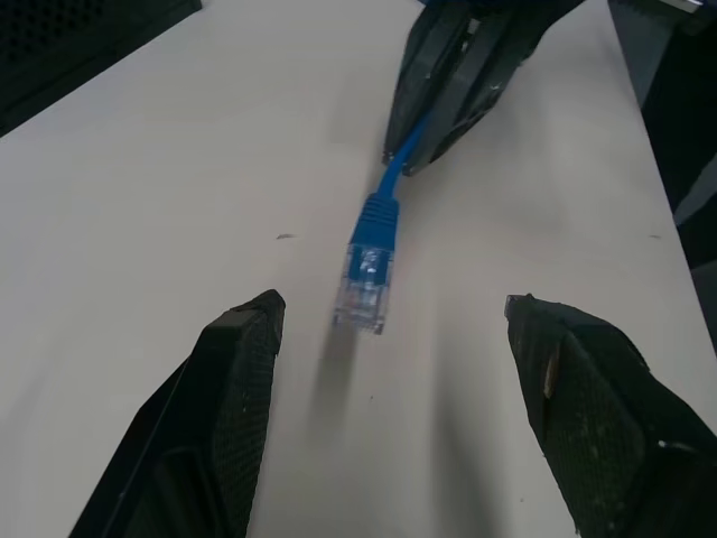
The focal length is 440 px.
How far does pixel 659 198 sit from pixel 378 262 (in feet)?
0.549

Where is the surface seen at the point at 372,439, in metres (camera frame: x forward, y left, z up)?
(0.135, -0.004, -0.052)

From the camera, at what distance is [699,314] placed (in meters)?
0.164

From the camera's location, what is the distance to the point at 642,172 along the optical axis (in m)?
0.213

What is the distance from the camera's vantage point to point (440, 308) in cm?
16.4

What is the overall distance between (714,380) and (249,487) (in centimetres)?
15.6

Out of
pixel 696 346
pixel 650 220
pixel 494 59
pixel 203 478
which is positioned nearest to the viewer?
pixel 203 478

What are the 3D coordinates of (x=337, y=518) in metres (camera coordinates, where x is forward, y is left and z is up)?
(0.120, 0.006, -0.068)

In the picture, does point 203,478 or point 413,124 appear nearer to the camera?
point 203,478

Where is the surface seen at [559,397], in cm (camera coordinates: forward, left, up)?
(7.7, -3.5, -2.2)

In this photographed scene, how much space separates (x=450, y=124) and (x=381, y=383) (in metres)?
0.083

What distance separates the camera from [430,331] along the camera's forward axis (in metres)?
0.158

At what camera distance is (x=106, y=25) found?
271 millimetres

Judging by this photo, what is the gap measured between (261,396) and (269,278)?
3.51 inches

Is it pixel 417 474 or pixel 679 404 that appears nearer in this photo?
pixel 679 404

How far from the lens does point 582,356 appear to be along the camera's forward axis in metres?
0.070

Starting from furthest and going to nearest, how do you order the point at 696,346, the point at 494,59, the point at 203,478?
the point at 696,346 > the point at 494,59 > the point at 203,478

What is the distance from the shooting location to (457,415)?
140 mm

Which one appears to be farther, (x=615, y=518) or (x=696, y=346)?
(x=696, y=346)

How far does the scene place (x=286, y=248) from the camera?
181 mm

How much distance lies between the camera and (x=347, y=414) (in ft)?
0.458

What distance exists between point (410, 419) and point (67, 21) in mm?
285

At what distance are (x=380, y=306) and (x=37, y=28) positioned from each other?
260mm
